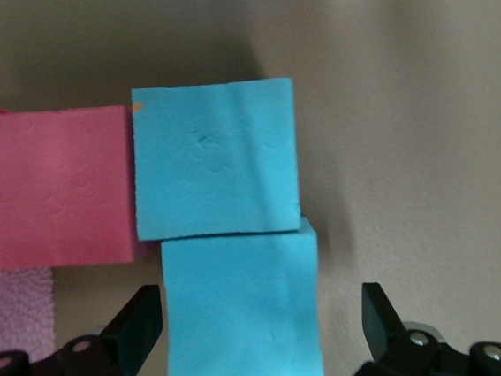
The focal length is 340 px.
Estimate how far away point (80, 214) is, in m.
0.125
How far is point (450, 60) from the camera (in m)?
0.195
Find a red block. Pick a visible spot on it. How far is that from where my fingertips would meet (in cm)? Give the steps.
Where the fingertips would meet: at (262, 289), depth ≈ 16.4 cm
Red block: at (67, 203), depth ≈ 12.5 cm
Forward = object depth − fingertip depth = 12.5 − 16.4 = -3.9 cm
Right of the fingertips ≈ -6.9 cm
Down from the fingertips ≈ -4.5 cm
Straight-line distance = √(forward² + right² + down²) = √((-3.9)² + (-6.9)² + (-4.5)²) = 9.1 cm
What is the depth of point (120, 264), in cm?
18.4
